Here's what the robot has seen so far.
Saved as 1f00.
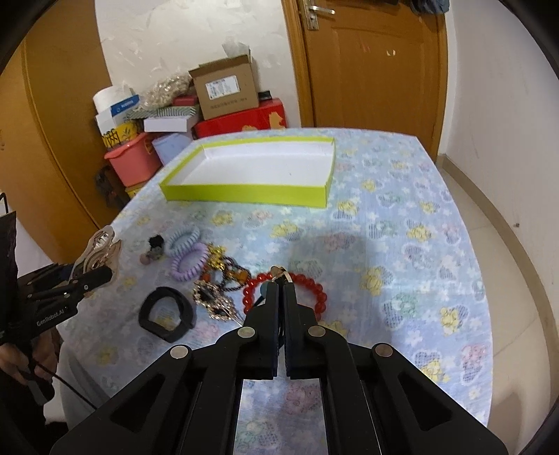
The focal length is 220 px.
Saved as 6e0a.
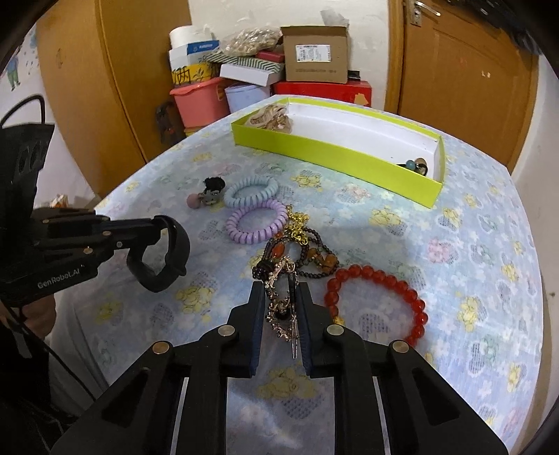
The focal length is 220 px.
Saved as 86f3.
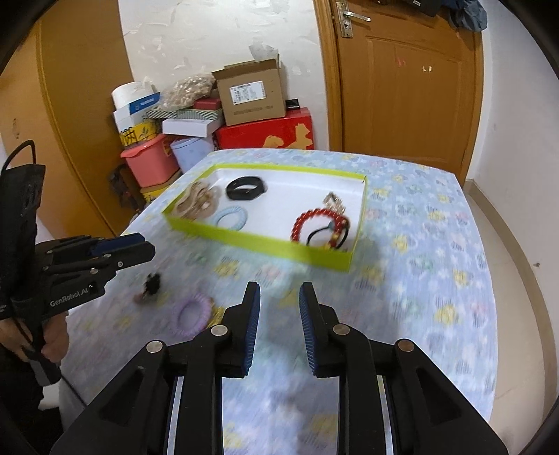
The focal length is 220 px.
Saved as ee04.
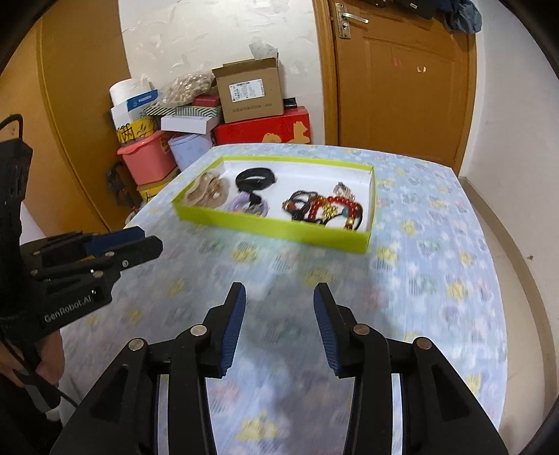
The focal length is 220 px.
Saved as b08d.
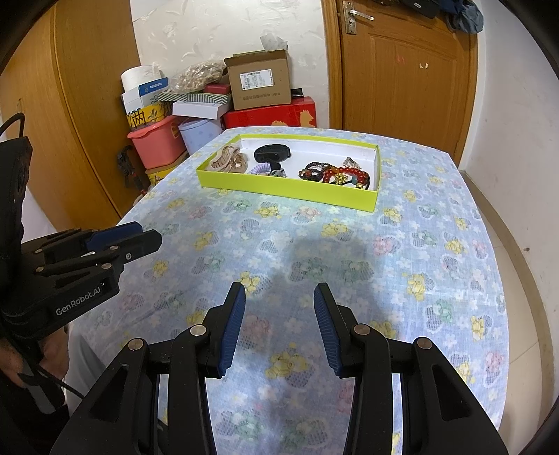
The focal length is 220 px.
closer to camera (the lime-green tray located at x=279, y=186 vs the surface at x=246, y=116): the lime-green tray located at x=279, y=186
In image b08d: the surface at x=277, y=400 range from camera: 129 millimeters
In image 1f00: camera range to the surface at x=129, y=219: 330 millimeters
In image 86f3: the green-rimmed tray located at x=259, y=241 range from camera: 238 millimeters
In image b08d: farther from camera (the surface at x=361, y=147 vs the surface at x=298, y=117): the surface at x=298, y=117
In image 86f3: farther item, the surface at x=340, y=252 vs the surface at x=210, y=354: the surface at x=340, y=252
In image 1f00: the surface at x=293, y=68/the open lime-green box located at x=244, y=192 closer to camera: the open lime-green box located at x=244, y=192
